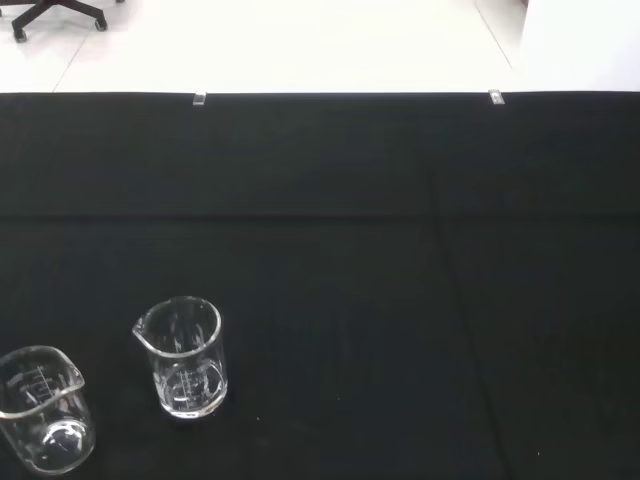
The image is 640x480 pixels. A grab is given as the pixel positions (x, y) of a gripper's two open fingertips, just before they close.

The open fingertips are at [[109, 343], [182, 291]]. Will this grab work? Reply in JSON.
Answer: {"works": false, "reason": "misses"}

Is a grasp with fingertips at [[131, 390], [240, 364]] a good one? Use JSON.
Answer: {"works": false, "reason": "slips"}

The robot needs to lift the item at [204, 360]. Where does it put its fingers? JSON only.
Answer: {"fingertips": [[128, 358], [232, 334]]}

